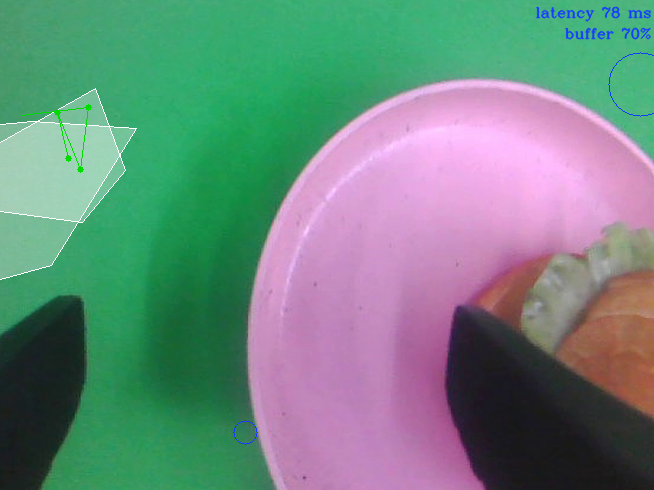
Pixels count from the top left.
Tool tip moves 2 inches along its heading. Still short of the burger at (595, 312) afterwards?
Yep.

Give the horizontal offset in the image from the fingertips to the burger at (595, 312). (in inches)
4.1 inches to the right.

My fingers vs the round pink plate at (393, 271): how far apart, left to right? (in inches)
1.8 inches to the right.

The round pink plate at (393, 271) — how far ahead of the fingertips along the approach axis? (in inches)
4.7 inches.

